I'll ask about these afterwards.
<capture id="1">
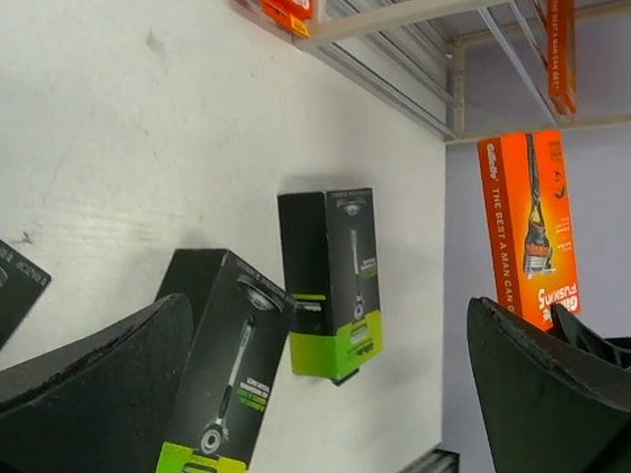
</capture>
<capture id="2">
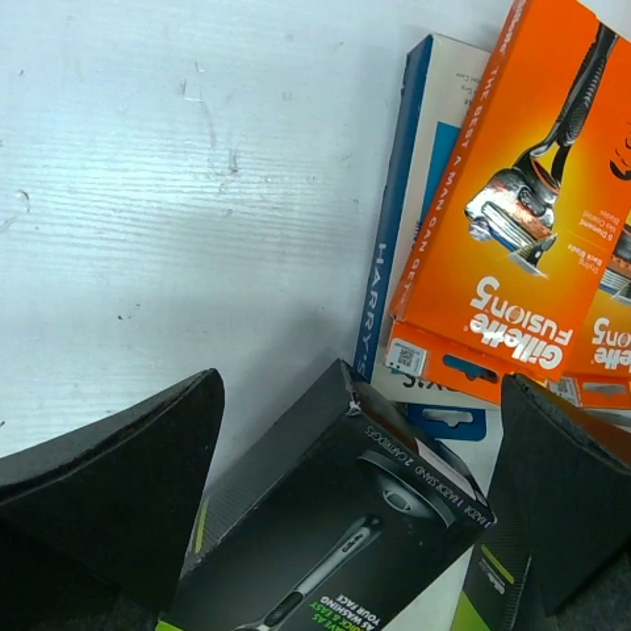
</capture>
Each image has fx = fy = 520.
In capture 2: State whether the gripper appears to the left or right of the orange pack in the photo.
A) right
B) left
B
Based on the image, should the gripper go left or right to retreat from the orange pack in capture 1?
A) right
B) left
B
